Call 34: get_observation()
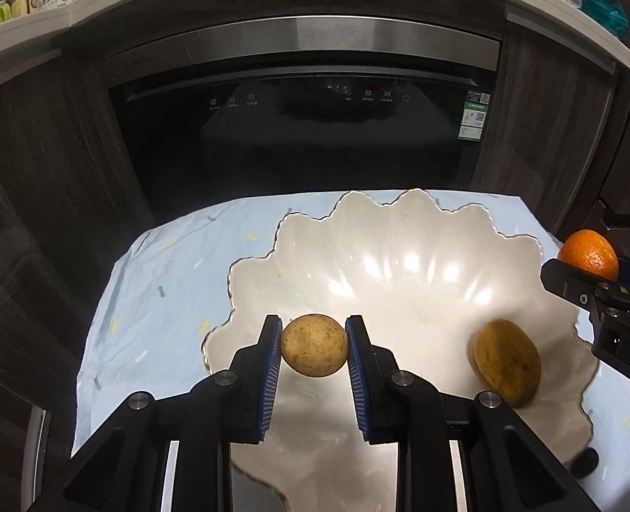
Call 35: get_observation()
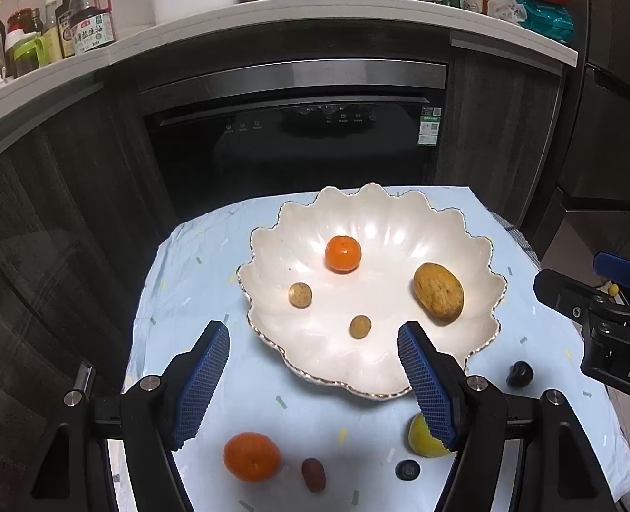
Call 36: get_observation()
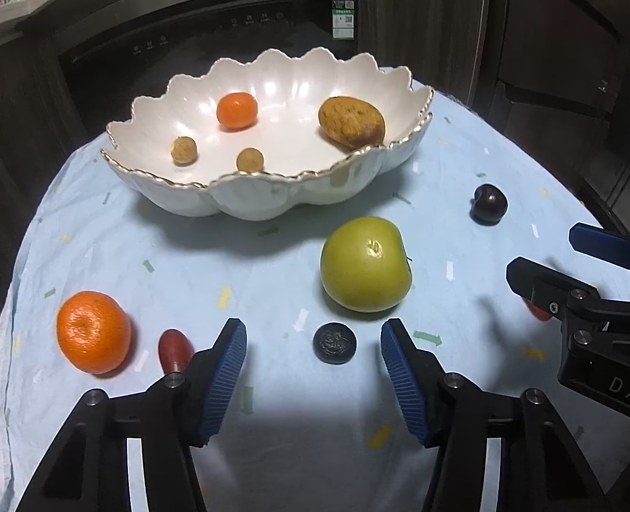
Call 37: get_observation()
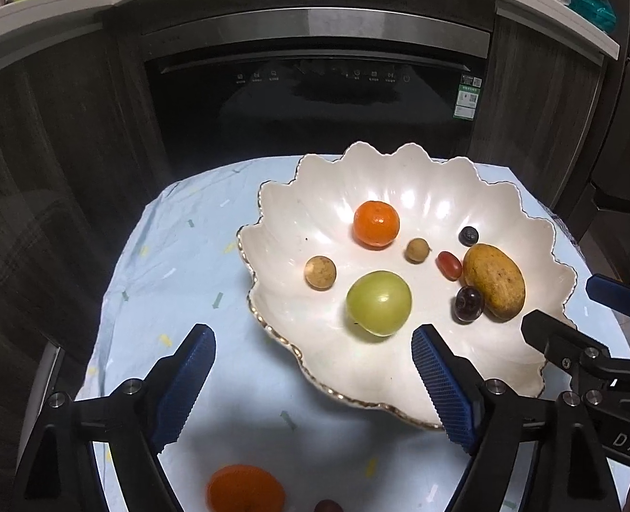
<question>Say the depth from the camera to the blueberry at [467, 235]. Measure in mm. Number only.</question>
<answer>275</answer>
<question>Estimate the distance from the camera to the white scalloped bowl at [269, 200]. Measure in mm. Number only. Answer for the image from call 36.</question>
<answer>147</answer>
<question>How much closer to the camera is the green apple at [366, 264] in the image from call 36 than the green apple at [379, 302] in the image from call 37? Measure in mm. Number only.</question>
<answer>60</answer>
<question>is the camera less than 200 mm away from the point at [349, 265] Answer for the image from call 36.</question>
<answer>yes</answer>
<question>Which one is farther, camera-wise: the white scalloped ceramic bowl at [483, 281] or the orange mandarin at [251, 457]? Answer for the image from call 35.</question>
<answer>white scalloped ceramic bowl</answer>
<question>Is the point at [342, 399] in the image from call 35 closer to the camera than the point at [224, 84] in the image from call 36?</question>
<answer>yes</answer>
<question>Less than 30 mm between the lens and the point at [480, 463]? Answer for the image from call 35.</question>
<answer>no</answer>
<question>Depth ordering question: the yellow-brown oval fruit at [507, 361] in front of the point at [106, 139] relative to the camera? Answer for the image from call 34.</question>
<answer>yes</answer>
